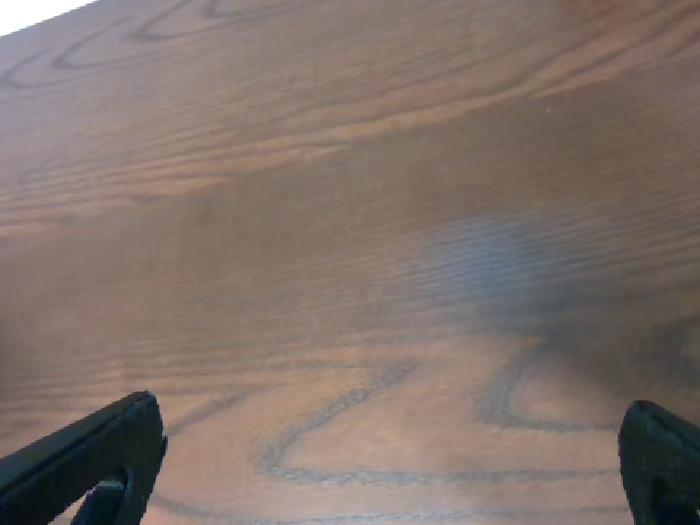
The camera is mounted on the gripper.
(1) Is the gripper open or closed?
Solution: Open
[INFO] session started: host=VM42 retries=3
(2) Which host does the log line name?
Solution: The log line names the host VM42.
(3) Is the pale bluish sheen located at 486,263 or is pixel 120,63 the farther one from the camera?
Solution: Pixel 120,63
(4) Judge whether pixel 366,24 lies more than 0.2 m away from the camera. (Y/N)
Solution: Y
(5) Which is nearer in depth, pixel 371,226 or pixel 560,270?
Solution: Pixel 560,270
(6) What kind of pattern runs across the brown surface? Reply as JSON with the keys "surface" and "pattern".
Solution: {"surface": "brown", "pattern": "wood grain"}
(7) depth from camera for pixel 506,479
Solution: 0.246 m
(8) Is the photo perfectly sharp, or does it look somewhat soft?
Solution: The photo looks somewhat soft, with fine detail slightly blurred.
